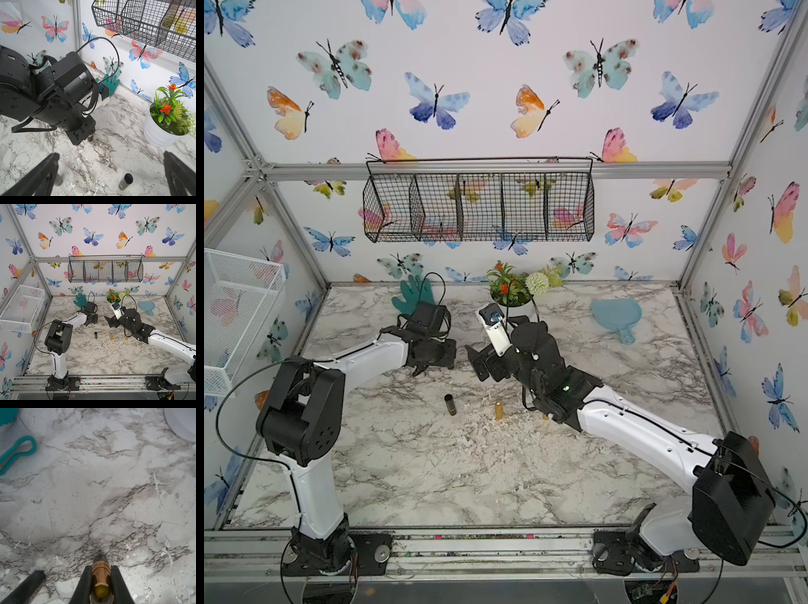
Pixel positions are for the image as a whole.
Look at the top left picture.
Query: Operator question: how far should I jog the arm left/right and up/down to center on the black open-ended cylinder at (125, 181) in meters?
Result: right by 0.04 m; down by 0.17 m
